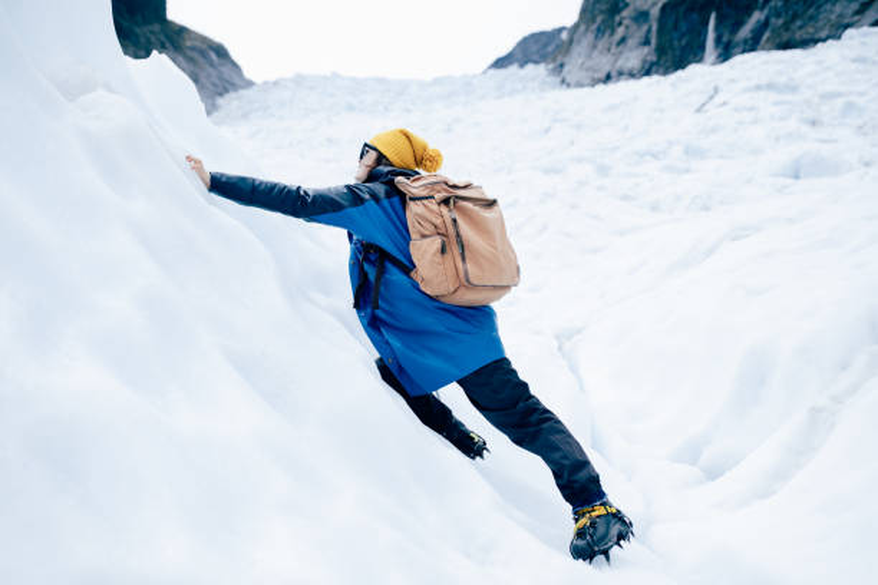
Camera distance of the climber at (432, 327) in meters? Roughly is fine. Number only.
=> 1.8
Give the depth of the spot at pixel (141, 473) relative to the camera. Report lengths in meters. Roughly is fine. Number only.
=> 1.0
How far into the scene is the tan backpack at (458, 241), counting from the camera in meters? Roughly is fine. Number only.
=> 1.7
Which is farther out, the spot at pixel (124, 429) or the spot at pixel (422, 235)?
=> spot at pixel (422, 235)
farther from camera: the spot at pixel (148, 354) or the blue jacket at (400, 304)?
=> blue jacket at (400, 304)
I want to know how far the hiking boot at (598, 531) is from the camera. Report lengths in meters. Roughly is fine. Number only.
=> 1.6
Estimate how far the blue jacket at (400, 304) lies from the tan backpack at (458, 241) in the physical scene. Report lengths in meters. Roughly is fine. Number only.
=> 0.3
